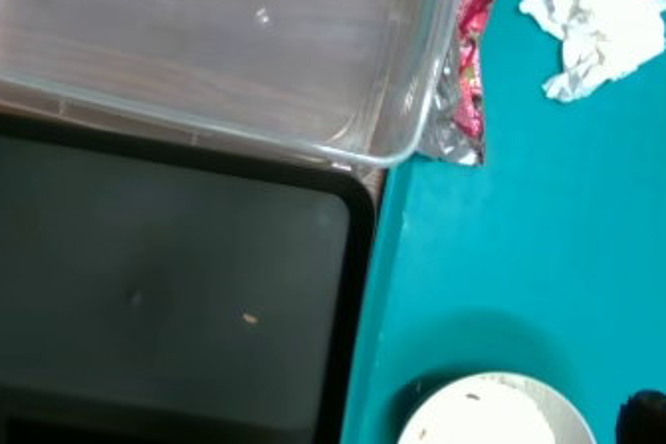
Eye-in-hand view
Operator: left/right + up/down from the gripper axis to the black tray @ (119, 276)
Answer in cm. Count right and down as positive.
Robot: (-11.9, 15.1)
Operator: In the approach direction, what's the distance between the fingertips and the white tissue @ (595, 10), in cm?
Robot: 34.0
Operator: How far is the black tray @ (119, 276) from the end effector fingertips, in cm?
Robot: 32.5
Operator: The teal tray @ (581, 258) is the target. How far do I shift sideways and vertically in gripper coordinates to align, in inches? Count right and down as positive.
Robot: (6.9, 6.0)
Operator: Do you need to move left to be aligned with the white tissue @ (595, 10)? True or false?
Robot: False
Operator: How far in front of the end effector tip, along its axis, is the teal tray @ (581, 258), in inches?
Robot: 11.2
